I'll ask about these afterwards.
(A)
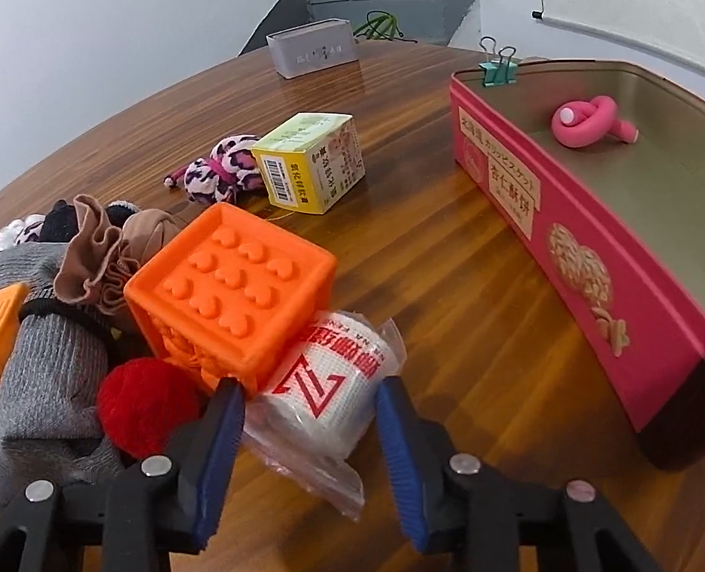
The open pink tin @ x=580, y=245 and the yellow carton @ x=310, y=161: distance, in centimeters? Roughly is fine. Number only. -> 15
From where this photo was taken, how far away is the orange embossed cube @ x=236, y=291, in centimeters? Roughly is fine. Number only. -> 12
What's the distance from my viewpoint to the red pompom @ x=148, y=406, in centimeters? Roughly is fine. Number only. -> 12
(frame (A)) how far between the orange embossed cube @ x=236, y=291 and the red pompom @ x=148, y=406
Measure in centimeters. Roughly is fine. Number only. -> 5
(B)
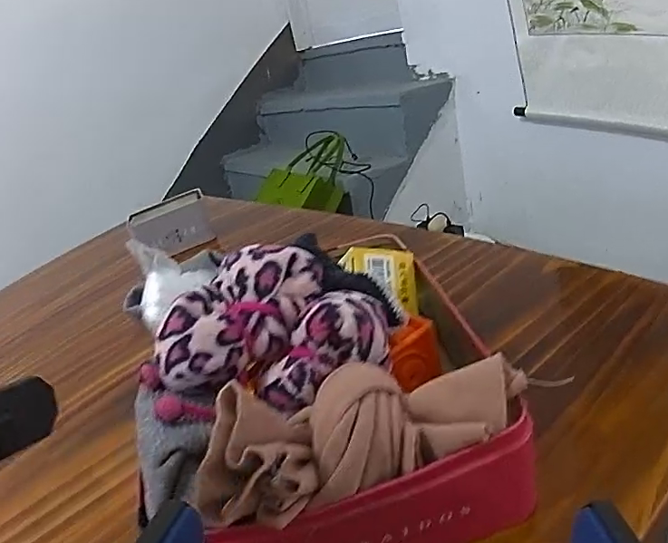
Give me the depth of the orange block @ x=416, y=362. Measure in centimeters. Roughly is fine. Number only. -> 29
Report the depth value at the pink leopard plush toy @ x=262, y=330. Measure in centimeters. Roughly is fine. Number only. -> 24
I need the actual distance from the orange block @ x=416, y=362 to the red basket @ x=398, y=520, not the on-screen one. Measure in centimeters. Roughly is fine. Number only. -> 10
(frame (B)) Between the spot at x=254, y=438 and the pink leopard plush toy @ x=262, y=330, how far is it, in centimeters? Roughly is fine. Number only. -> 6
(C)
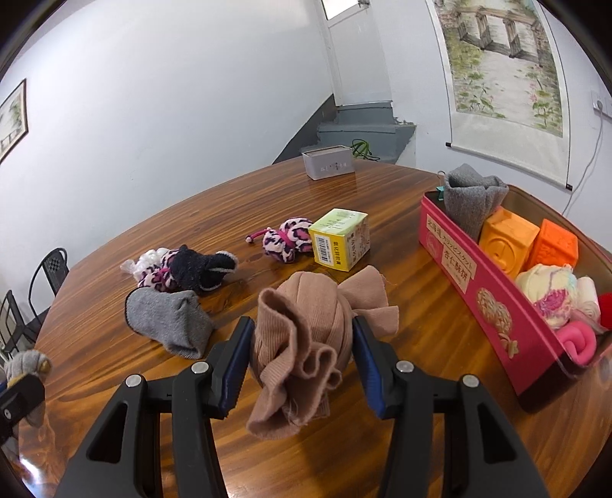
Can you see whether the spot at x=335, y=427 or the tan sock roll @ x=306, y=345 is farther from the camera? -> spot at x=335, y=427
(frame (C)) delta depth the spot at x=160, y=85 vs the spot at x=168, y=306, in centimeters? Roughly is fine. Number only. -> 96
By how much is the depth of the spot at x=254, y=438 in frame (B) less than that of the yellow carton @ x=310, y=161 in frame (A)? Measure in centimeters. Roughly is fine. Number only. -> 3
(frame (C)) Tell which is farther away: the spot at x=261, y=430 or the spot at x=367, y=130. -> spot at x=367, y=130
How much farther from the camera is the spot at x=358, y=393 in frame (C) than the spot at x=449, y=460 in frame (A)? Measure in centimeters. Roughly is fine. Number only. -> 6
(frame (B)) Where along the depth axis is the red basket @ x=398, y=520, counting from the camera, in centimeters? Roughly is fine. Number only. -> 20
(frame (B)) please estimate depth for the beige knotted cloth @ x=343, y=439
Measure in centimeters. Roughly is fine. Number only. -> 19
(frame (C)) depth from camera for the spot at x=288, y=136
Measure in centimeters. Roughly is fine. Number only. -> 182
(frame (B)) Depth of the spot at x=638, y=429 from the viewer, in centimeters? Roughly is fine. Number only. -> 25
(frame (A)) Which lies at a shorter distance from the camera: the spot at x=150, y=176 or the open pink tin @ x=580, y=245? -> open pink tin @ x=580, y=245
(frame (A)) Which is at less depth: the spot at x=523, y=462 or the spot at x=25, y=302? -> spot at x=523, y=462
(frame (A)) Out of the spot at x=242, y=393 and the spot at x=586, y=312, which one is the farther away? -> spot at x=586, y=312
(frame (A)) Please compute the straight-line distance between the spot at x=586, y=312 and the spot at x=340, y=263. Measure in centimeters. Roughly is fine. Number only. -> 12
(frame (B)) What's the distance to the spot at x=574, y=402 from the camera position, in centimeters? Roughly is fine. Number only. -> 29
